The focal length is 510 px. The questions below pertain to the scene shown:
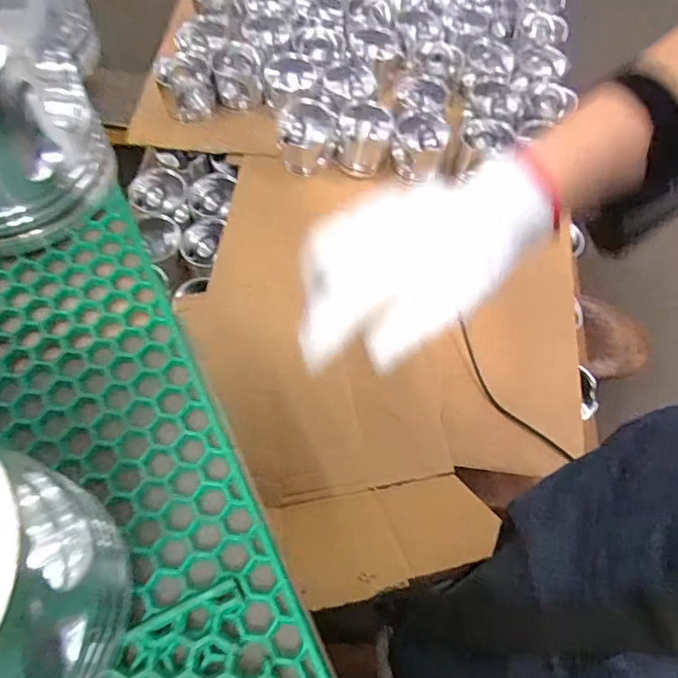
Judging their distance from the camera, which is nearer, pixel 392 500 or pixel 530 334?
pixel 392 500

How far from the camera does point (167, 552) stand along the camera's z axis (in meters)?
0.177

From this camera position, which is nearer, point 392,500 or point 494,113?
point 392,500

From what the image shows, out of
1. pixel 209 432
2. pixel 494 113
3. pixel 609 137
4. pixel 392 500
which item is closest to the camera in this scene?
pixel 209 432

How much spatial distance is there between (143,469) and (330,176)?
0.721 m

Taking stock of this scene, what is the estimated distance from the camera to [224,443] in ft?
0.629

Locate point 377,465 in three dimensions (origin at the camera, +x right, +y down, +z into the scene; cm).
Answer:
(4.9, 16.1, 64.1)

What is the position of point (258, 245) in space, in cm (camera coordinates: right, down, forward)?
(-12.1, -13.9, 77.2)

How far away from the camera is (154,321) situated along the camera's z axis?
21.4 cm

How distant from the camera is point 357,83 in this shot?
0.864 metres

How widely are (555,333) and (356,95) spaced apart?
1.656 ft

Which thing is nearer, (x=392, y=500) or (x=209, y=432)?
(x=209, y=432)

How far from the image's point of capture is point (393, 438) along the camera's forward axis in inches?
25.77

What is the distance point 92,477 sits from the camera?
0.602ft

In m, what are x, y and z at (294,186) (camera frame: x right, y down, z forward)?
(-0.070, -0.242, 0.822)

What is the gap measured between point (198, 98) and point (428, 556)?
0.765 meters

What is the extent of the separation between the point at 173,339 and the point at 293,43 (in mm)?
828

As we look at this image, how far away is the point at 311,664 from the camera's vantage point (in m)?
0.161

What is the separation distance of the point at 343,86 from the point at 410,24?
0.220 meters

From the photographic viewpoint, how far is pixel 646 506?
11.28 inches

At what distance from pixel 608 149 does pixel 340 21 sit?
31.50 inches

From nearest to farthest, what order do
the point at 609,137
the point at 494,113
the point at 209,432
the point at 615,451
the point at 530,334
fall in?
the point at 209,432 → the point at 609,137 → the point at 615,451 → the point at 530,334 → the point at 494,113

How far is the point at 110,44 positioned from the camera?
158.0 centimetres
